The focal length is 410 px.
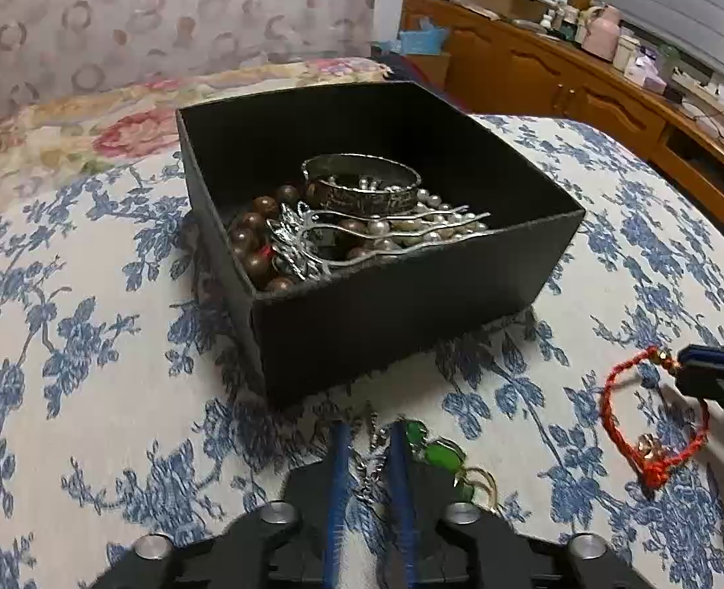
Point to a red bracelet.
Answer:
(653, 420)

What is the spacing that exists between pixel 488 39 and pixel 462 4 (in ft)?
0.871

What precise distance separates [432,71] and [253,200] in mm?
1804

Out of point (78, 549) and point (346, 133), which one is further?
point (346, 133)

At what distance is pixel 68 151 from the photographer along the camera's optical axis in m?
0.760

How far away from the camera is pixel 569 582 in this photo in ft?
0.180

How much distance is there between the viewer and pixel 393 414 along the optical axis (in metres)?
0.136

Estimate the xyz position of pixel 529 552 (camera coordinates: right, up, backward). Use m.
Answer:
(0.032, -0.048, -0.061)

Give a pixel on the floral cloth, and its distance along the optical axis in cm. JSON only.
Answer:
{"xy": [39, 413], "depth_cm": 11.5}

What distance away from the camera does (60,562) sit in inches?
3.23

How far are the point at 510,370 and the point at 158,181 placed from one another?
215 mm

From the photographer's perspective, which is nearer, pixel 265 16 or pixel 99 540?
pixel 99 540

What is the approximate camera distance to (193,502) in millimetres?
107

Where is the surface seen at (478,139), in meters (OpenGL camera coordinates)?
(0.055, 0.074, -0.179)

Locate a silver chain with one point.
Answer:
(371, 466)

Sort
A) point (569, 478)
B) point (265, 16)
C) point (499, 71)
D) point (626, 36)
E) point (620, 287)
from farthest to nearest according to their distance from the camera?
point (265, 16), point (499, 71), point (626, 36), point (620, 287), point (569, 478)

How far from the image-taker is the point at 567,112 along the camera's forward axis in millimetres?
1234

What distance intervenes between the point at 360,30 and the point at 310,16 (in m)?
0.281

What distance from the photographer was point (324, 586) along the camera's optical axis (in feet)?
0.202

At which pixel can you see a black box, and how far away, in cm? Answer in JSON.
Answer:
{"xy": [404, 307], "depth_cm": 12.2}

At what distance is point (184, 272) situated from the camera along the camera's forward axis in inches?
6.66
